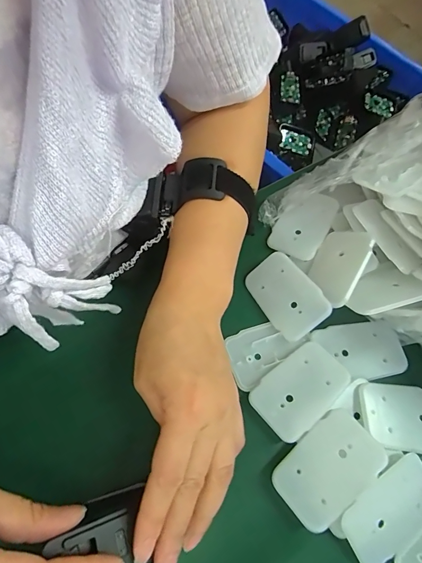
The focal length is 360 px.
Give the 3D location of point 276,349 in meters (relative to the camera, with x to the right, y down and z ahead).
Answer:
(0.050, 0.052, 0.274)

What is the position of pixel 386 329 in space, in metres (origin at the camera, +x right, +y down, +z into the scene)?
(0.133, 0.037, 0.271)

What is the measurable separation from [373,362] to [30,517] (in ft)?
0.783

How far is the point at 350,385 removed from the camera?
255 millimetres

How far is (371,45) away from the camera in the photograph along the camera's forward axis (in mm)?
627

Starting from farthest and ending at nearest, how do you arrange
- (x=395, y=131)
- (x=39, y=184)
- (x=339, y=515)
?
(x=395, y=131) → (x=339, y=515) → (x=39, y=184)

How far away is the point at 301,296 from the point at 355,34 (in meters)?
0.608

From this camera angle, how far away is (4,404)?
0.260 metres

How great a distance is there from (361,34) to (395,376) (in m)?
0.638

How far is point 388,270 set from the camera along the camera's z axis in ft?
0.928

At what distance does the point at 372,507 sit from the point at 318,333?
0.116 metres

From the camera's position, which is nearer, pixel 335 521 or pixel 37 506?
pixel 37 506

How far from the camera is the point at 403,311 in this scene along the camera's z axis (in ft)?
0.794

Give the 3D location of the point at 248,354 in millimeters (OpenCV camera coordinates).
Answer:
(29, 56, 274)

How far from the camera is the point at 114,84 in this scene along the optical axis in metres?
0.152

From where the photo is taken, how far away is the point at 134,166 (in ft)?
0.605

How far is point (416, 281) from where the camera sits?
0.870 feet

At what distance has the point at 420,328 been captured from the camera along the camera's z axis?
0.244 metres

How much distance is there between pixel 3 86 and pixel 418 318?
258 mm

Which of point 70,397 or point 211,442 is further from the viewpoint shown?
point 70,397

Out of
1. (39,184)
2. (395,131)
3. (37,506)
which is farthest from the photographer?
(395,131)

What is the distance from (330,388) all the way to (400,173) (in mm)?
175

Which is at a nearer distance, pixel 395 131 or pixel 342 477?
pixel 342 477
